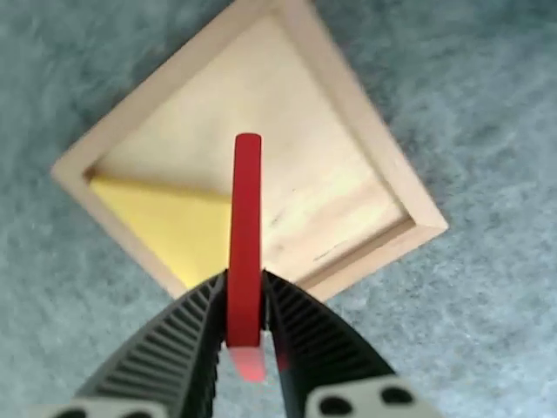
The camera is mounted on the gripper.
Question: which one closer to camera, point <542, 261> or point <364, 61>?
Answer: point <364, 61>

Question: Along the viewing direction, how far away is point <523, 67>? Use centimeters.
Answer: 14.9

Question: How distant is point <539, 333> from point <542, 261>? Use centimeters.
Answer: 4.8

